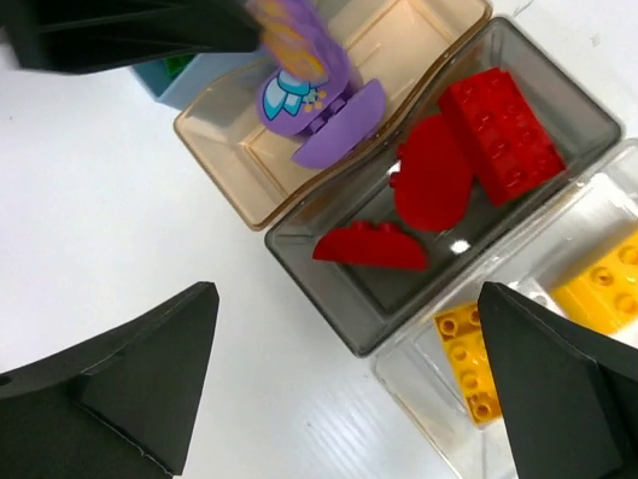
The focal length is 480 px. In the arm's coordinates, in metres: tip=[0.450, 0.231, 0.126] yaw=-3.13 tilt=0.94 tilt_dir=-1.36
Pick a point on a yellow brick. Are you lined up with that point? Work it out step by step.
Yellow brick: pixel (621, 281)
Where the gripper would land if lowered straight down: (410, 273)
Error right in the picture ≈ 0.106 m
Error up in the picture ≈ -0.001 m
Picture right, in the arm's axes = (cos(yaw), sin(yaw)) = (cos(-3.13), sin(-3.13)) = (-1.000, -0.012)
Picture up, in the arm's axes = (-sin(yaw), cos(yaw)) = (0.012, -1.000)
Move = error right × picture right + error up × picture up = 0.106 × (-1.000, -0.012) + (-0.001) × (0.012, -1.000) = (-0.106, 0.000) m
Target = tip + move = (0.450, 0.231) + (-0.106, 0.000) = (0.344, 0.231) m
Length of the move = √((-0.106)² + 0.000²) = 0.106 m
Lined up (within 0.02 m)? 0.106 ≥ 0.02, so no
